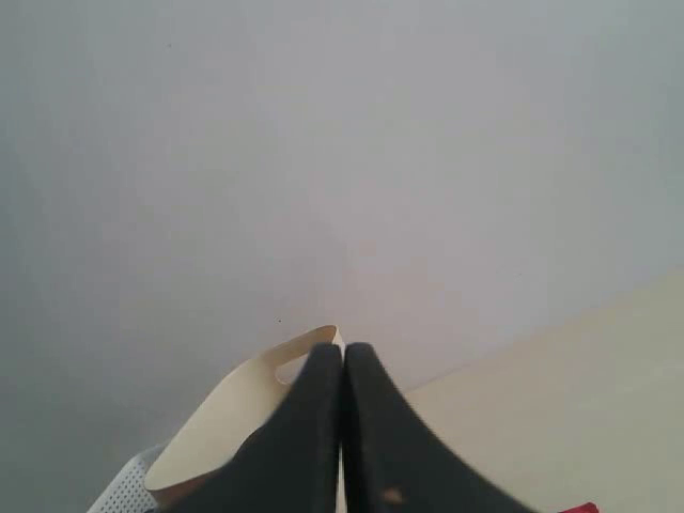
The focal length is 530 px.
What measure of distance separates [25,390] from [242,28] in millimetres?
589

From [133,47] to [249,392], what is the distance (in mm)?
439

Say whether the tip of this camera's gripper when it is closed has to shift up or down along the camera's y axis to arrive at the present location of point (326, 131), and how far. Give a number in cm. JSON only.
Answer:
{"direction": "up", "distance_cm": 15.5}

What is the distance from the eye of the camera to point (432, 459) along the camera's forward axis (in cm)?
7.3

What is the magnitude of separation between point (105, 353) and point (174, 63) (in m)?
0.400

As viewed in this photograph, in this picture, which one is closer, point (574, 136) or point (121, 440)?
point (574, 136)

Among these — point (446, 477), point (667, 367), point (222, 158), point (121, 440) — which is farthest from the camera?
point (121, 440)

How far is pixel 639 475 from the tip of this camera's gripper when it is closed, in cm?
38.7

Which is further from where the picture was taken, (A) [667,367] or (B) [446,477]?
(A) [667,367]

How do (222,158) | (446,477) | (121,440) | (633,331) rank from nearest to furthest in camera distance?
(446,477) < (633,331) < (222,158) < (121,440)

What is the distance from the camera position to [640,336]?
553mm

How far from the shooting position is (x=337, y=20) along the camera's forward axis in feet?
1.915

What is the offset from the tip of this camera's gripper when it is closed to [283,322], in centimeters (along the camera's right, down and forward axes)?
(-7.4, 8.0, 57.1)

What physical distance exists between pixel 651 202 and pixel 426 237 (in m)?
0.254

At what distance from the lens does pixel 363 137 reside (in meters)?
0.615

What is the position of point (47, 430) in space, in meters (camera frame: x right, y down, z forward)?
(-0.425, 0.281, 0.773)

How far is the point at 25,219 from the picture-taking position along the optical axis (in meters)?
0.686

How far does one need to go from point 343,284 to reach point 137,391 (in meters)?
0.334

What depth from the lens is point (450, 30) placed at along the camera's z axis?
22.61 inches

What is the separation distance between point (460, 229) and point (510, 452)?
0.830 feet

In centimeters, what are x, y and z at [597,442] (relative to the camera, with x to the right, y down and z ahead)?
(21.8, 17.4, 44.9)

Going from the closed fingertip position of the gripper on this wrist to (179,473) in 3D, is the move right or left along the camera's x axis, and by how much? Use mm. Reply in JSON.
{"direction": "left", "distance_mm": 155}

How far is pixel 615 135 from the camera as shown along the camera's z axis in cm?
58.8

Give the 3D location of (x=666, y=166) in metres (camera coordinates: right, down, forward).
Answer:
(0.363, -0.079, 0.592)

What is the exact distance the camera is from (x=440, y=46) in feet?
1.901

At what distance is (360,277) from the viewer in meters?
0.663

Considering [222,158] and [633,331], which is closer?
[633,331]
